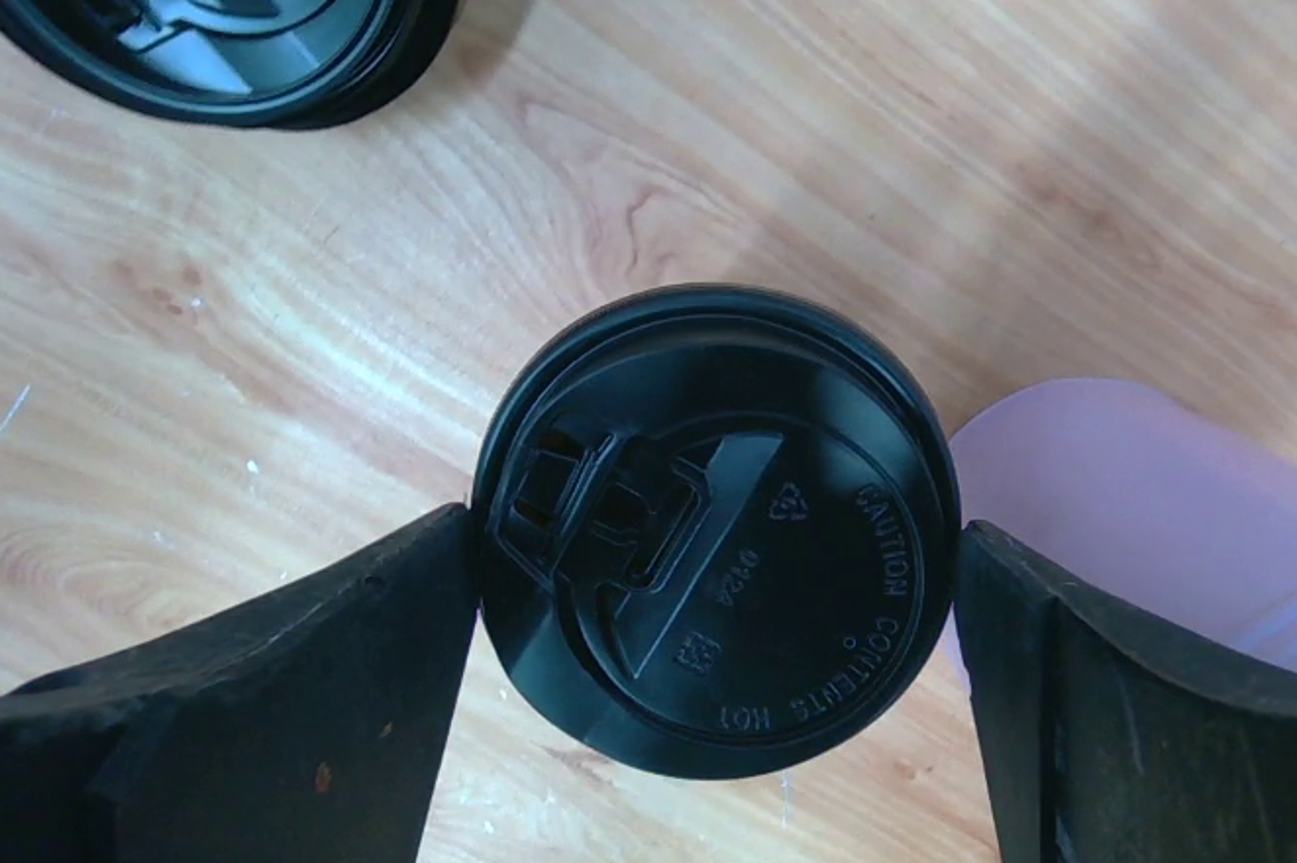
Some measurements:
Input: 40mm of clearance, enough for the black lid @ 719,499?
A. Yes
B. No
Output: B.
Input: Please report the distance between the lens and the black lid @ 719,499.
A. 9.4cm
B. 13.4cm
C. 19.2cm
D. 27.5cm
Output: B.
